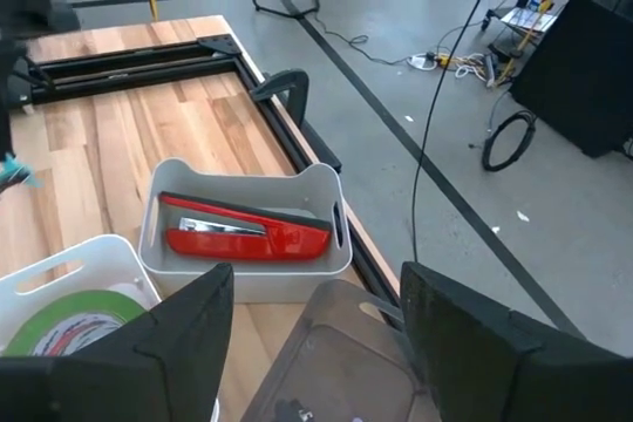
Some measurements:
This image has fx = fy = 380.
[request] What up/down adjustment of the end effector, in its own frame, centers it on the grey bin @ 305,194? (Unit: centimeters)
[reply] The TCP, moving up or down in the end effector's frame to center on the grey bin @ 305,194, needs to go 8.1 centimeters down.
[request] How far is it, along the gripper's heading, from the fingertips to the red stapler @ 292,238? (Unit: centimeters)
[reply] The red stapler @ 292,238 is 27.3 centimeters ahead.
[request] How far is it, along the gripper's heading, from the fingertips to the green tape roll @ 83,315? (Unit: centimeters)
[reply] The green tape roll @ 83,315 is 17.8 centimeters ahead.
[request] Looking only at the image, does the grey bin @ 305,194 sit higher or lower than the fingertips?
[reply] The grey bin @ 305,194 is higher in the image.
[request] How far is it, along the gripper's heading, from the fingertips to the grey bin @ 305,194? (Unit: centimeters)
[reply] The grey bin @ 305,194 is 33.3 centimeters ahead.
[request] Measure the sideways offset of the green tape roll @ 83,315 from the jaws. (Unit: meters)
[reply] I'd say 0.186 meters to the left.
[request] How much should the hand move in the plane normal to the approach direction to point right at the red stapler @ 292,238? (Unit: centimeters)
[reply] Shift 0.4 centimeters to the left and 11.2 centimeters down.
